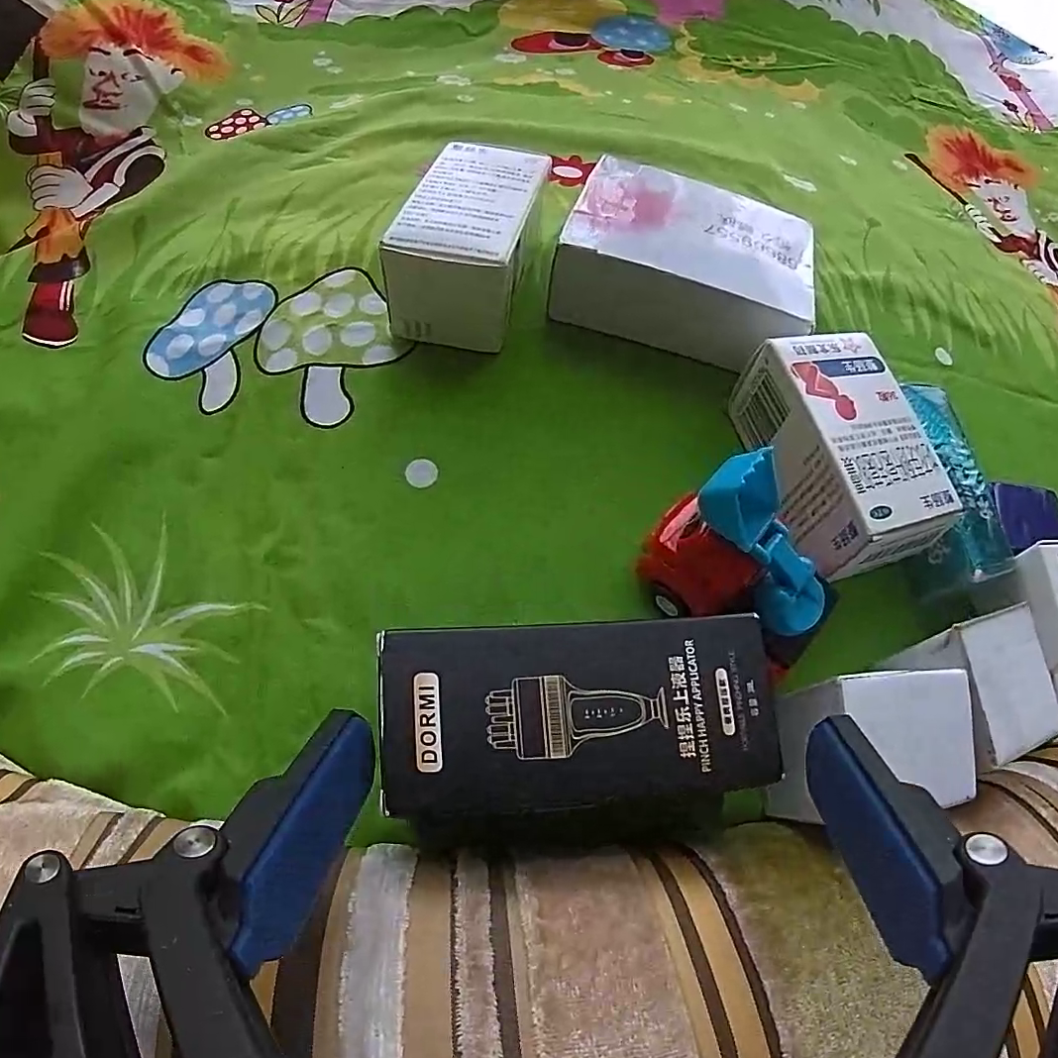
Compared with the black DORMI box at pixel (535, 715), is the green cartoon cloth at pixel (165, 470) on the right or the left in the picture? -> Left.
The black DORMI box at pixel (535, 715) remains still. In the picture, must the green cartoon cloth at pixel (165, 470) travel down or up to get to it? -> Down.
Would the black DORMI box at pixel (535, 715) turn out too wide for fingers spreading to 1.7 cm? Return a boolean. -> True
